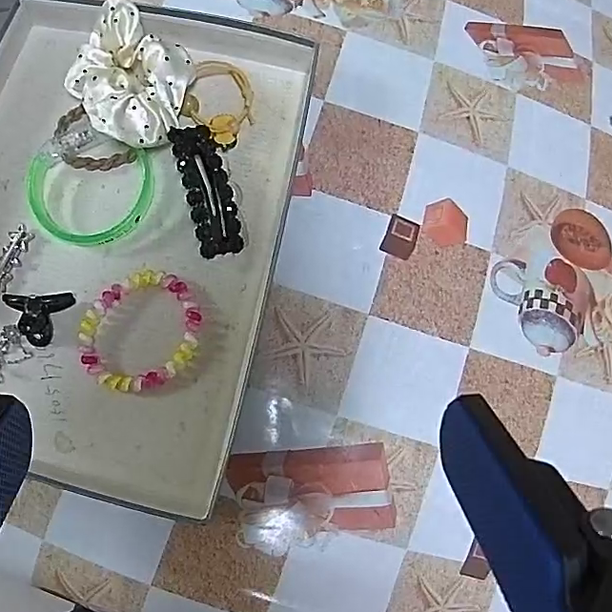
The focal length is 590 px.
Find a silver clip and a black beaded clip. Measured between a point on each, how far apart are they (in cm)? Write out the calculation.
Silver clip: at (18, 239), depth ≈ 33.5 cm
Black beaded clip: at (198, 158), depth ≈ 34.1 cm
Offset across the image ≈ 11.8 cm
Depth offset = 34.1 - 33.5 = 0.6 cm
Straight-line distance = √(offset across the image² + depth offset²) = √(11.8² + 0.6²) = 11.8 cm
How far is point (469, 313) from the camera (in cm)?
33.7
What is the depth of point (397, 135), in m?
0.370
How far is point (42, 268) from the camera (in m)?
0.337
